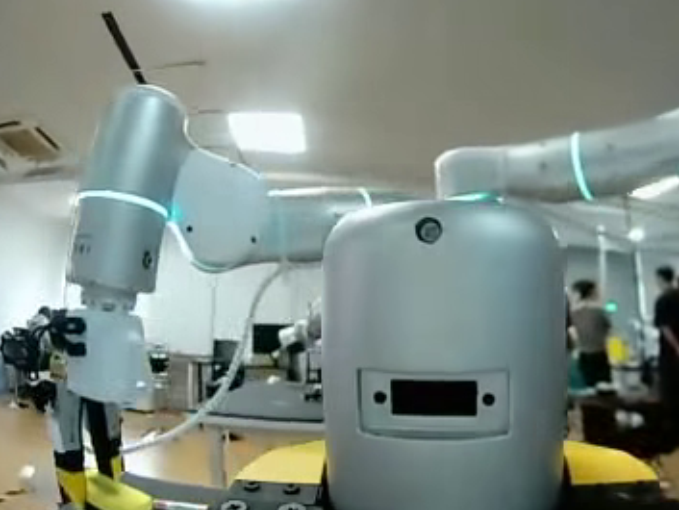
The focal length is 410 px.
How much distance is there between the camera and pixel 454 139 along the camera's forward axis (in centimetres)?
316.1

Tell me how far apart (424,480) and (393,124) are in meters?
3.183

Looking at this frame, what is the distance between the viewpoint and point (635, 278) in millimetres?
3875

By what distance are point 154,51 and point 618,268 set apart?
5.033 m

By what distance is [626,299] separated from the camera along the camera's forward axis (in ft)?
12.611

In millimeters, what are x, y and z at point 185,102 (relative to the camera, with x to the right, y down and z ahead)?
(-1228, -1120, 2804)

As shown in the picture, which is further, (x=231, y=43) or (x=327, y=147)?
(x=327, y=147)

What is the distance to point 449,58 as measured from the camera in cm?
220.6

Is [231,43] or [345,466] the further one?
[231,43]

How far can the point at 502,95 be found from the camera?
2480 mm

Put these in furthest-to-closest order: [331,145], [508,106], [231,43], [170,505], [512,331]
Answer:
1. [331,145]
2. [508,106]
3. [231,43]
4. [170,505]
5. [512,331]

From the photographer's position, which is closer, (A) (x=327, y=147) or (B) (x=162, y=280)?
(A) (x=327, y=147)

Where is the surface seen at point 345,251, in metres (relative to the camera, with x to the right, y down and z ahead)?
(0.001, -0.001, 0.079)

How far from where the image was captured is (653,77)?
1855mm

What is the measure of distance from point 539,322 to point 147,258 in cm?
35.8

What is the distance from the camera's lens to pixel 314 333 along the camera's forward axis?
5.045ft

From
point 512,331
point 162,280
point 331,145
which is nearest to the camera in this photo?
point 512,331

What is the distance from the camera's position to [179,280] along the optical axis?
499.2cm

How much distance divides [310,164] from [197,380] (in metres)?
2.697

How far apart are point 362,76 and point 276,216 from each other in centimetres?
231.2

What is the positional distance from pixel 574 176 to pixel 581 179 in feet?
0.039

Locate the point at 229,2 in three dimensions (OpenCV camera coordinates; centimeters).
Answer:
(-68.5, -132.5, 185.2)

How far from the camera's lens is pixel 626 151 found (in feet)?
1.355
